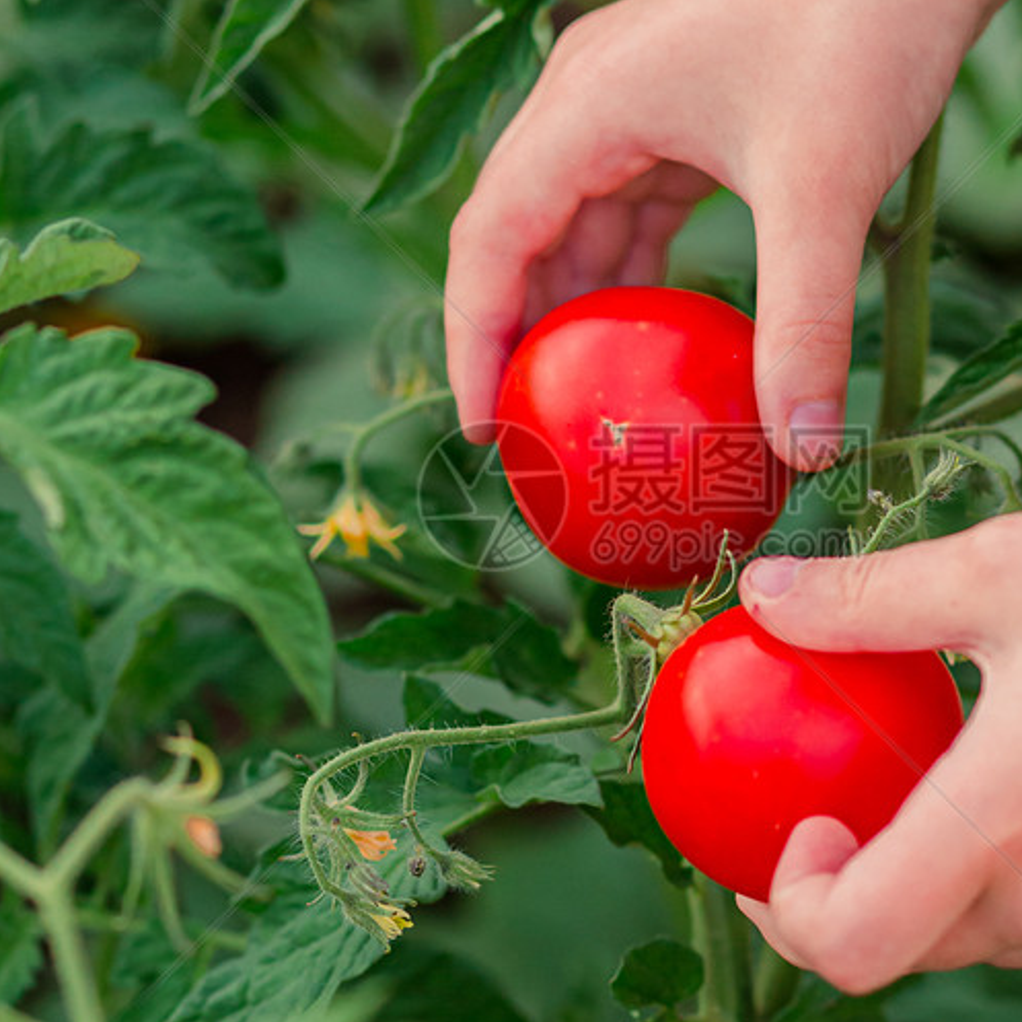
true width of the ripe red tomato at (784, 741) = 2.2 inches
depth to the green leaf at (149, 486) = 16.9 inches
the ripe red tomato at (784, 741) observed depth = 18.4 inches
true distance the green leaf at (149, 486) to the ripe red tomato at (784, 741) = 4.6 inches
